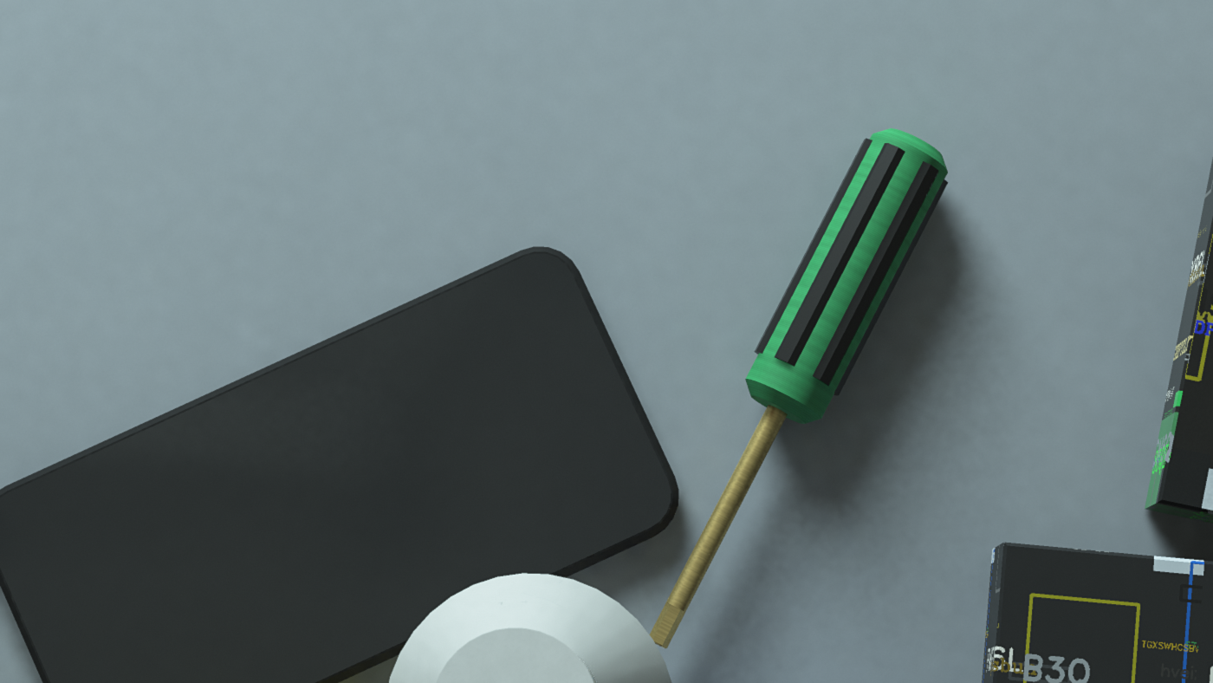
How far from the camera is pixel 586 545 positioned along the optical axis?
840mm

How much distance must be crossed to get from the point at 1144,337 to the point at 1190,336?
2.3 cm

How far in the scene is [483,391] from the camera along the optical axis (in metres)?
0.845

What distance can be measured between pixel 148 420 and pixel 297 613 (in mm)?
60

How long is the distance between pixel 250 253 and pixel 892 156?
0.161m

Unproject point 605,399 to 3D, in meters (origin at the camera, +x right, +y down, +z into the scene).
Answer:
(0.000, 0.014, 0.844)

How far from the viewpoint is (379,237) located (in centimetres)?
85.8

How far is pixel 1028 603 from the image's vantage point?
817 millimetres

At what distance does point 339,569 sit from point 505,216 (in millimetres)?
97

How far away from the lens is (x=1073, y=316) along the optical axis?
2.802ft

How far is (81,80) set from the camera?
86.3 centimetres

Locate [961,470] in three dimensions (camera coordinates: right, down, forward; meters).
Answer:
(0.087, 0.032, 0.850)

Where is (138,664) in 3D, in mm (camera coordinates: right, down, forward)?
(-113, 78, 837)

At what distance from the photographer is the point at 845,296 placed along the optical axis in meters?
0.833

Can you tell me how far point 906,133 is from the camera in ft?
2.760

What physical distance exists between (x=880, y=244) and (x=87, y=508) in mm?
203

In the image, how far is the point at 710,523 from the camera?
2.740ft

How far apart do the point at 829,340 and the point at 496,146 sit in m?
0.098
